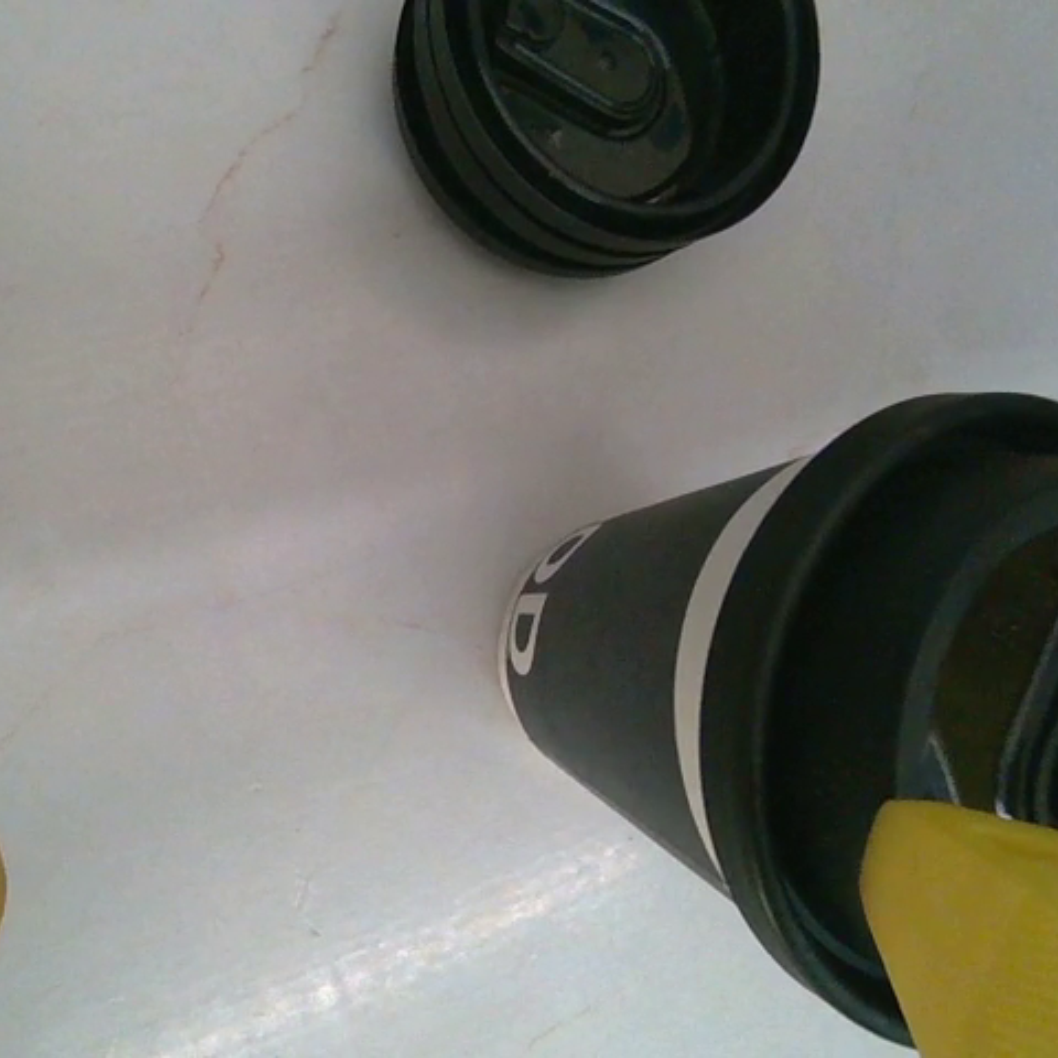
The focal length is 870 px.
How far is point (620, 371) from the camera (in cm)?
22.8
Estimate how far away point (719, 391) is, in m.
0.237
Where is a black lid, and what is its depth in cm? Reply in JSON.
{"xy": [587, 133], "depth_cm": 19.5}
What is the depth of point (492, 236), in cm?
19.8
